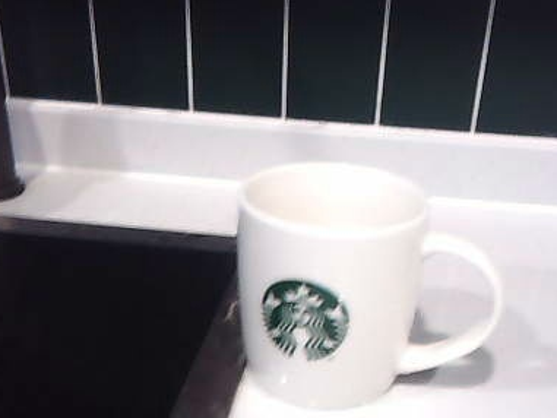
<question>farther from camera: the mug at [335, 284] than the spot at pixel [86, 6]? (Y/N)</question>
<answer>N.</answer>
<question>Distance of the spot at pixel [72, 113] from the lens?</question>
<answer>Around 56.8 cm.</answer>
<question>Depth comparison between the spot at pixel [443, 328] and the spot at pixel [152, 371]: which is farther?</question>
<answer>The spot at pixel [152, 371].</answer>
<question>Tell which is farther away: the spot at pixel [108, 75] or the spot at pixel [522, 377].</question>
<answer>The spot at pixel [108, 75].</answer>
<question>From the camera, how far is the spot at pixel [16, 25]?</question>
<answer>Around 56.1 cm.</answer>
